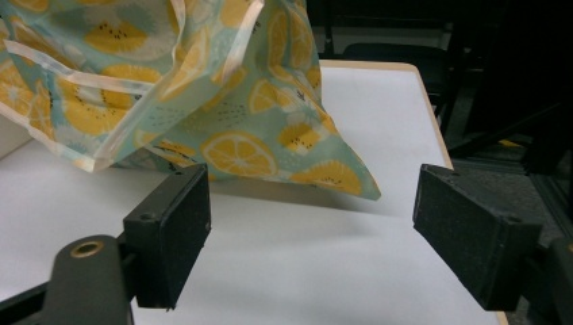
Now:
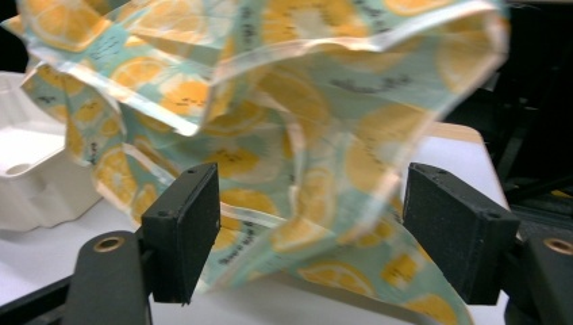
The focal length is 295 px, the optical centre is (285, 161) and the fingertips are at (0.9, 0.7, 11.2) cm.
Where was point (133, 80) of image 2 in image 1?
out of view
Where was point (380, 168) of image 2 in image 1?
[248, 3]
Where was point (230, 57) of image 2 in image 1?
out of view
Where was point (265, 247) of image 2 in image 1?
[147, 101]
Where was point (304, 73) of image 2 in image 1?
out of view
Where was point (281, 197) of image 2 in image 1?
[168, 70]
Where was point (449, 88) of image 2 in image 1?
out of view
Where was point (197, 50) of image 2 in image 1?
out of view
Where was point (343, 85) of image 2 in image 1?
out of view
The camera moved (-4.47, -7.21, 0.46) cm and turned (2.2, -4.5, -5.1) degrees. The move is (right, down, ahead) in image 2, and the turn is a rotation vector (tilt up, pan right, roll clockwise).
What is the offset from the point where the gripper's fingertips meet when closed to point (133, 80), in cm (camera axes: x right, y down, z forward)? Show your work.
Match in image 1: out of view, so can't triangulate
Depth ≈ 15.4 cm
Right of the camera = (x − centre x) × depth / focal length = (133 − 285) × 15.4 / 295 = -7.9 cm
Down from the camera = (y − centre y) × depth / focal length = (80 − 161) × 15.4 / 295 = -4.2 cm
From the fingertips = (right, down, depth) − fingertips = (-7.9, -4.2, 15.4) − (0.9, 0.7, 11.2) = (-8.8, -4.9, 4.2) cm
Is that point where the fingertips would close? no
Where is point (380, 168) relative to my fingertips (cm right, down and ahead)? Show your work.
Match in image 1: (248, 3)
Lens distortion: small
Without the rotation = (248, 3) rotated by (-2.2, 4.5, 5.1) degrees = (285, 16)
Disparity in y = 16 − 168 = -152 px
Pixels from centre = 16 − 161 = -145 px
Depth = (focal length × move down − pixels from centre × move ahead) / disparity = (295 × (-7.21) − (-145) × 0.46) / (-152) = (-2126.95 − (-66.7)) / (-152) = -2060.25 / (-152) = 13.6 cm
Right of the camera = (x − centre x) × depth / focal length = (380 − 285) × 13.6 / 295 = 4.4 cm
Down from the camera = (y − centre y) × depth / focal length = (168 − 161) × 13.6 / 295 = 0.3 cm
From the fingertips = (right, down, depth) − fingertips = (4.4, 0.3, 13.6) − (0.9, 0.7, 11.2) = (3.5, -0.4, 2.4) cm
Is that point where the fingertips would close? no
